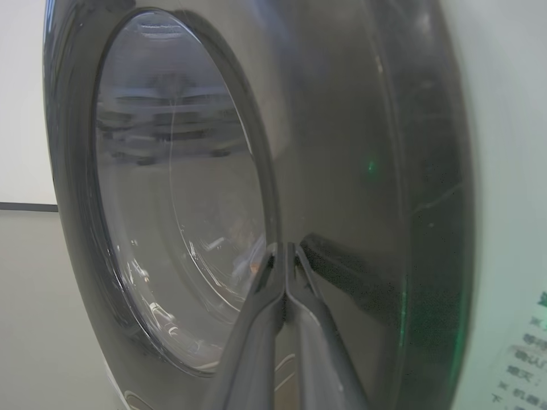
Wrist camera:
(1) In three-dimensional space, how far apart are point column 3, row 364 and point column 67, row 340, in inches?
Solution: The distance from point column 3, row 364 to point column 67, row 340 is 5.0 in.
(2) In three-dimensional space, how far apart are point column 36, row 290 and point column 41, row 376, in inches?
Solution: The distance from point column 36, row 290 to point column 41, row 376 is 12.6 in.
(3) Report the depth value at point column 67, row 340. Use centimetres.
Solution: Point column 67, row 340 has a depth from the camera of 66.4 cm.
